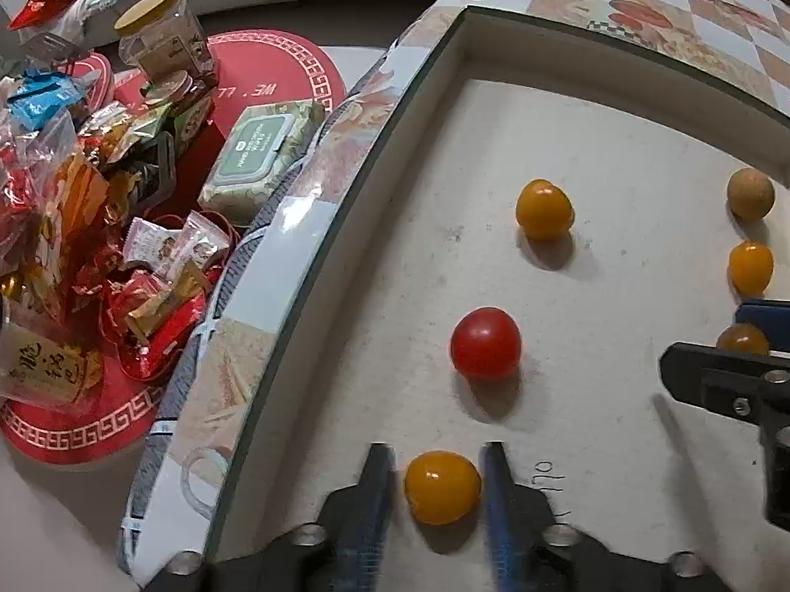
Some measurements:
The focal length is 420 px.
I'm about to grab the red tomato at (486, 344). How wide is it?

roughly 2.1 centimetres

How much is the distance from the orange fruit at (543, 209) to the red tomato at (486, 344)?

roughly 5.5 centimetres

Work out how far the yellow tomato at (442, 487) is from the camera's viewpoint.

roughly 11.1 centimetres

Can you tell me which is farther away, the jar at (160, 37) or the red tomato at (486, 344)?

the jar

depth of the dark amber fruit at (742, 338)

roughly 12.0 centimetres

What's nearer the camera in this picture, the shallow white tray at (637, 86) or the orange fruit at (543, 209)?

the orange fruit

